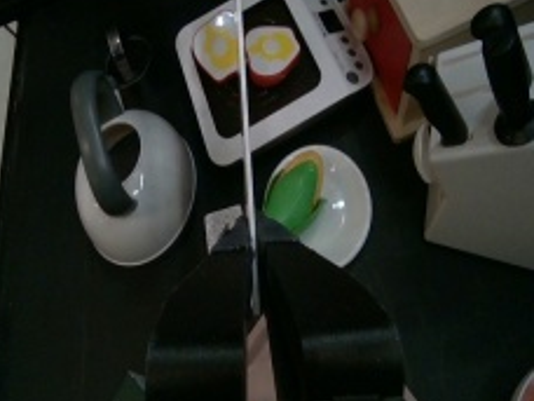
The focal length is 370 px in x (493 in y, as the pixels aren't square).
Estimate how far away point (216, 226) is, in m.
0.38
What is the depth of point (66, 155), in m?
0.47
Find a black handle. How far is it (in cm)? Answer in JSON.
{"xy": [422, 80], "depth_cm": 22.3}
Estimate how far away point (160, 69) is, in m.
0.49
